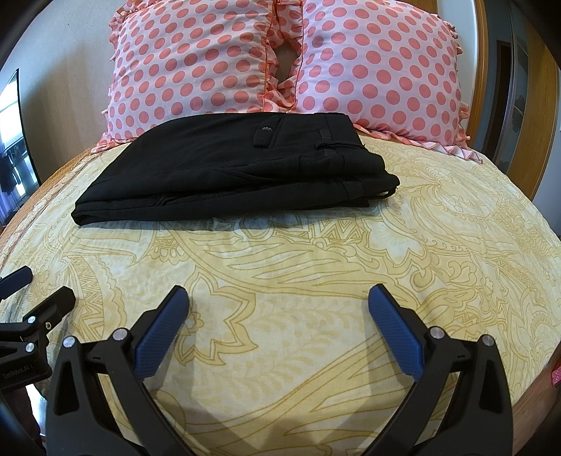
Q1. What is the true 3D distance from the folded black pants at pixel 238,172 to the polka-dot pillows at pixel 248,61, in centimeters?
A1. Approx. 34.1 cm

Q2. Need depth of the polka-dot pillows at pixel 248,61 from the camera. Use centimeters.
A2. Approx. 32.2 cm

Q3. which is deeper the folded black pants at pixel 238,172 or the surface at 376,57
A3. The surface at 376,57

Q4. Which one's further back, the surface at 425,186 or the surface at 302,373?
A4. The surface at 425,186

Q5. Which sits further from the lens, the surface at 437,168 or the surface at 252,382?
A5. The surface at 437,168

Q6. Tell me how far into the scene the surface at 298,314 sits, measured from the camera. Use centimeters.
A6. Approx. 10.3 cm

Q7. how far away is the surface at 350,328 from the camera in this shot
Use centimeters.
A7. Approx. 9.6 cm

